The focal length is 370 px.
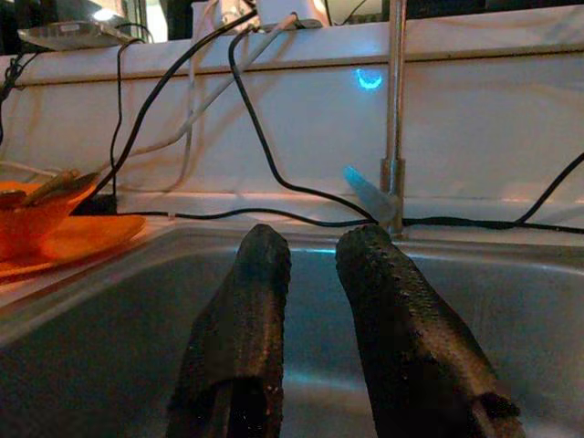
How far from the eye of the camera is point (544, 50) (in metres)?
0.380

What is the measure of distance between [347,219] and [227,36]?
0.273 metres

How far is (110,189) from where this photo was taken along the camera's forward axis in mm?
555

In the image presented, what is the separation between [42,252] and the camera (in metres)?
0.378

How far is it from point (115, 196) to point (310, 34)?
1.199 feet

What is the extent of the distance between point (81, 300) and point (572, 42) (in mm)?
522

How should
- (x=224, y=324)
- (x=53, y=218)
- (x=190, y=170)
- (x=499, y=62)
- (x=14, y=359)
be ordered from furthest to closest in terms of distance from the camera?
(x=190, y=170)
(x=499, y=62)
(x=53, y=218)
(x=14, y=359)
(x=224, y=324)

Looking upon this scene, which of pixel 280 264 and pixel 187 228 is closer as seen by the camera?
pixel 280 264

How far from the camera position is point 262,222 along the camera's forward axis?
19.29 inches

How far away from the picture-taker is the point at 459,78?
0.415 m

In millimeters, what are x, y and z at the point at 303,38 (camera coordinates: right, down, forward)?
(17, -207, 426)

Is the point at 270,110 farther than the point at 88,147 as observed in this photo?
No

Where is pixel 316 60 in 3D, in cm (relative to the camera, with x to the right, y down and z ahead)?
(3.2, -18.4, 43.3)

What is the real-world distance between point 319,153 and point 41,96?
0.437 meters

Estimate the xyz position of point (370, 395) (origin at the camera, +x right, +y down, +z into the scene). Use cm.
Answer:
(1.7, 3.6, 7.3)

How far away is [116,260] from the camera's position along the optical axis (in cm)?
36.6

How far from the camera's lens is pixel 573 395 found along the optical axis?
12.87 inches

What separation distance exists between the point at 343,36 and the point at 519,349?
380 millimetres

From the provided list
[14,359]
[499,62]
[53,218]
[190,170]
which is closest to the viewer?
[14,359]

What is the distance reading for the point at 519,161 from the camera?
41.8cm

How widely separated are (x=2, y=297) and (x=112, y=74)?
1.115 ft

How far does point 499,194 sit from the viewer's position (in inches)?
17.07
